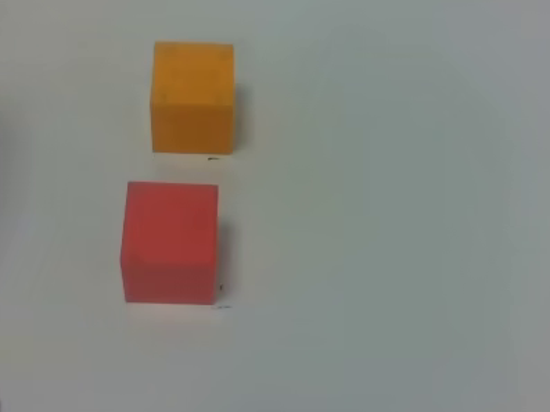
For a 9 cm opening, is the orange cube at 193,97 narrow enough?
yes
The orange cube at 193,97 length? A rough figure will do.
6 cm
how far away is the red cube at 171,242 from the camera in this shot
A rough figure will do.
36 cm
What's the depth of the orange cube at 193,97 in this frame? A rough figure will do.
41 cm
